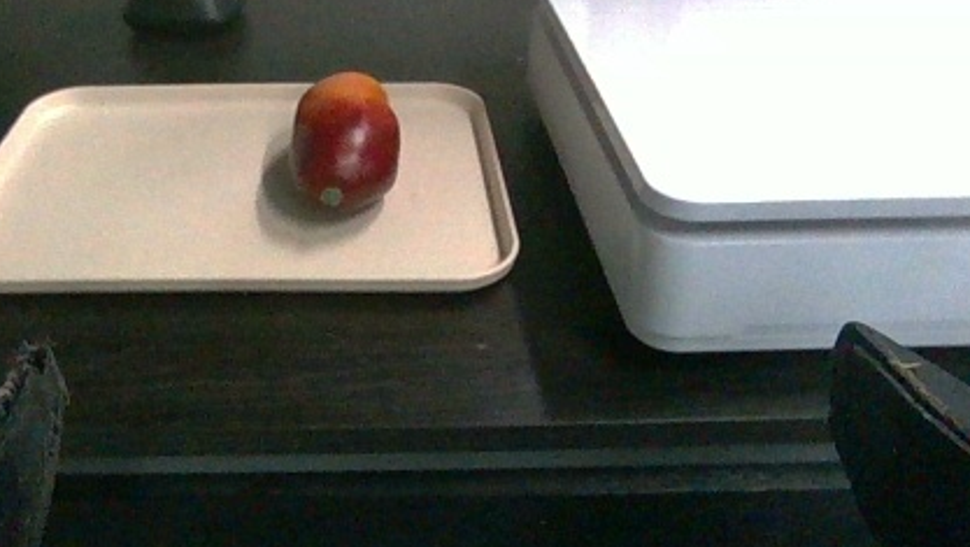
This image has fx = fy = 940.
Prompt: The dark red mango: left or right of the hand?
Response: left

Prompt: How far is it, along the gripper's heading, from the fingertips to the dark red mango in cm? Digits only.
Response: 36.0

